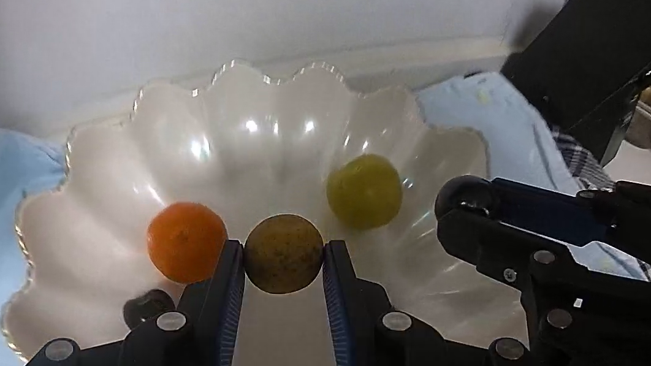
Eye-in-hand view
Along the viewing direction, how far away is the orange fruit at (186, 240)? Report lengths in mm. 194 millimeters
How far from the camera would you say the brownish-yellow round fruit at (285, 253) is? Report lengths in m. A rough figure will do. 0.11 meters
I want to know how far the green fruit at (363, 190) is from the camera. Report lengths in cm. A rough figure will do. 22 centimeters
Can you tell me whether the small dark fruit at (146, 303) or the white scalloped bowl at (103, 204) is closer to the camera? The small dark fruit
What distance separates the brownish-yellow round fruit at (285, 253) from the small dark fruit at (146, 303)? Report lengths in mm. 106 millimeters
